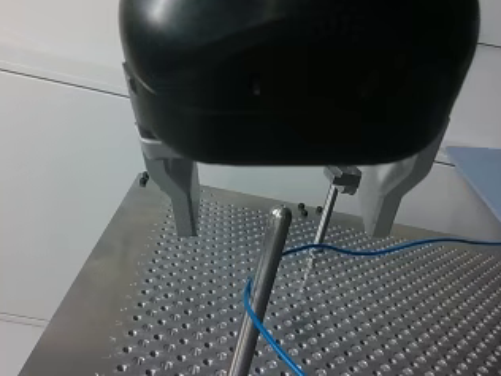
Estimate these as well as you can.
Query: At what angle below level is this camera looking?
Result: 17°
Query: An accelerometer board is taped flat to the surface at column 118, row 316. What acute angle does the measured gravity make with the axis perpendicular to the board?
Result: 0°
